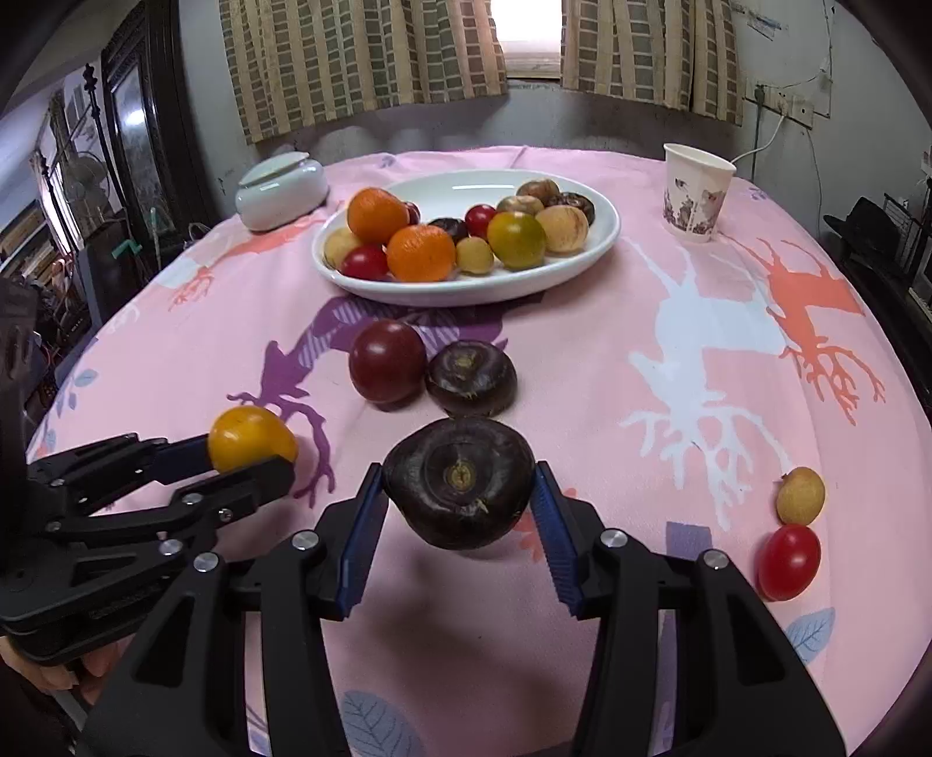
1. In a depth map where nearer surfaces are rendered brighter, which of the red tomato at <367, 261> or the dark purple-brown fruit at <461, 479> would appear brighter?
the dark purple-brown fruit
2. Cropping slivers off the image's upper edge, which object is lost sooner, the dark purple-brown fruit at <461, 479> or the orange fruit at <377, 213>?
the orange fruit
